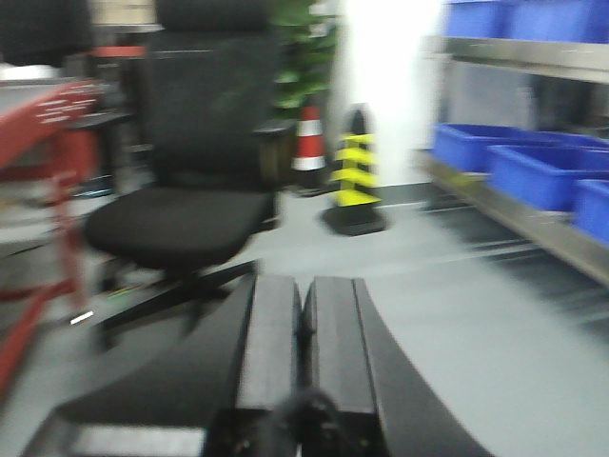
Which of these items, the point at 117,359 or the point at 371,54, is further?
the point at 371,54

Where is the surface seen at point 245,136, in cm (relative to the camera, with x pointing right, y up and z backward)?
(-16.0, 23.8, -157.6)

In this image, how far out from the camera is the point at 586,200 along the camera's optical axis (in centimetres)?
162.3

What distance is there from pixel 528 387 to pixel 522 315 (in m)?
0.373

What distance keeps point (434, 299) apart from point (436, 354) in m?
0.325

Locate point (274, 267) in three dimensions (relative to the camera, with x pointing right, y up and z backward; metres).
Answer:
(-0.081, -0.254, -2.006)

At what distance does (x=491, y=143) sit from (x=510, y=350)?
101.0 centimetres

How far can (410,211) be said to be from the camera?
2.554 meters

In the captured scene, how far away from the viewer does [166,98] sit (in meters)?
1.613

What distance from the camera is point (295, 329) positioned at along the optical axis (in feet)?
0.320

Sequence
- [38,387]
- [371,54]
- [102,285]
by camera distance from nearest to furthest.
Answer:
1. [38,387]
2. [102,285]
3. [371,54]

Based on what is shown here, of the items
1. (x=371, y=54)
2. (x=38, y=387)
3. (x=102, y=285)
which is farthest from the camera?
(x=371, y=54)

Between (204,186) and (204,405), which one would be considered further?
(204,186)

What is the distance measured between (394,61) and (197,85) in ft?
4.452

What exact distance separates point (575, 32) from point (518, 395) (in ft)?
4.073

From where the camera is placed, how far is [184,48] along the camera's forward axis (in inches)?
62.50

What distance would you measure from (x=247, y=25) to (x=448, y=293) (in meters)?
1.219

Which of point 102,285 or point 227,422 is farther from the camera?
point 102,285

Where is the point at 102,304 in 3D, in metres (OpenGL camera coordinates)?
(-0.697, -0.352, -1.723)

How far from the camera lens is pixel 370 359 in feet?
0.286

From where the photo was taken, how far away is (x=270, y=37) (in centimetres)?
152.4

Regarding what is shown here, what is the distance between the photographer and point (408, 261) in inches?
80.61

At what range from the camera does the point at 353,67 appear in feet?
8.483
